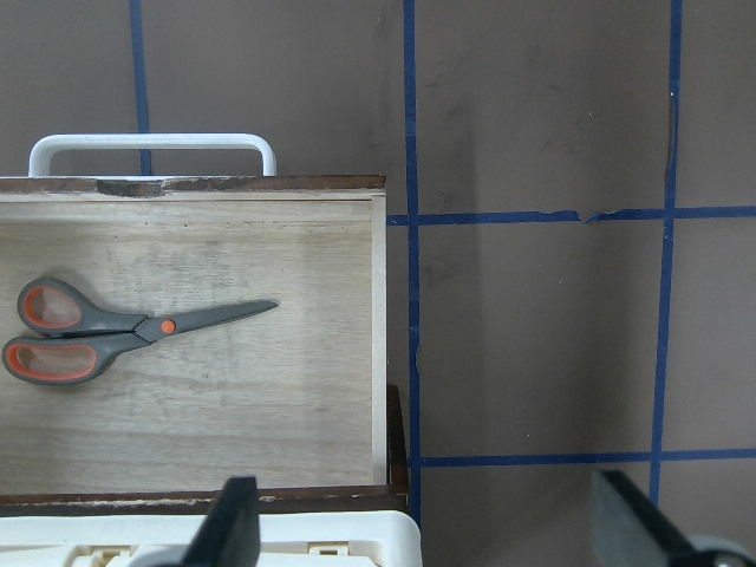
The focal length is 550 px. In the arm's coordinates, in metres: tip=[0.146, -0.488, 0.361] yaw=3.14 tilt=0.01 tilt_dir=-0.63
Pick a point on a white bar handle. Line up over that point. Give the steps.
White bar handle: at (49, 147)
Where the gripper would land: (399, 313)
Error right in the image ≈ -0.236 m
Error up in the image ≈ 0.137 m
Image right, in the arm's axes = (cos(yaw), sin(yaw)) = (cos(3.14), sin(3.14)) = (-1.000, 0.002)
Image up, in the arm's axes = (-sin(yaw), cos(yaw)) = (-0.002, -1.000)
Move = error right × image right + error up × image up = -0.236 × (-1.000, 0.002) + 0.137 × (-0.002, -1.000) = (0.236, -0.137) m
Target = tip + move = (0.146, -0.488) + (0.236, -0.137) = (0.382, -0.625) m
Length of the move = √(0.236² + (-0.137)²) = 0.273 m
Lined up to begin with (within 0.02 m)? 0.273 ≥ 0.02, so no
